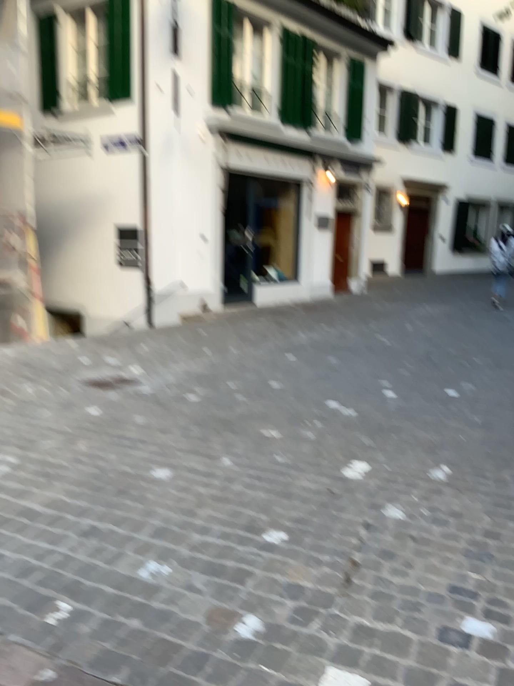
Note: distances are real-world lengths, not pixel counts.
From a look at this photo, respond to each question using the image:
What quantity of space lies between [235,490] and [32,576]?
1.01 m

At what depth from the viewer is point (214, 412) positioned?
161 inches

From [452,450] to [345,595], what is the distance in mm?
1675

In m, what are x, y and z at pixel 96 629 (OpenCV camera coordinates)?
(-0.49, 0.91, 1.77)

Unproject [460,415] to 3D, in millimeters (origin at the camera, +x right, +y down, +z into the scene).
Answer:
(1463, 571, 4086)

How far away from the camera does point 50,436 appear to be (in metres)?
3.49

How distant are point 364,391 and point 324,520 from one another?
237 centimetres

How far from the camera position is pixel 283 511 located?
99.7 inches

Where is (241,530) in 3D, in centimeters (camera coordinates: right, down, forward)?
(-6, 81, 236)

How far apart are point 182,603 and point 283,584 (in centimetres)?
35

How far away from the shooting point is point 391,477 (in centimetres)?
293

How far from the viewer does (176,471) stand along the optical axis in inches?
117

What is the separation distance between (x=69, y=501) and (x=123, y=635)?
998 millimetres

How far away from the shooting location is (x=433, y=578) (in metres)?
2.03

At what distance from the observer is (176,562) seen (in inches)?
83.7

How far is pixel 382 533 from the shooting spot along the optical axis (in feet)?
7.71

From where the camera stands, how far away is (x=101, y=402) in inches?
171
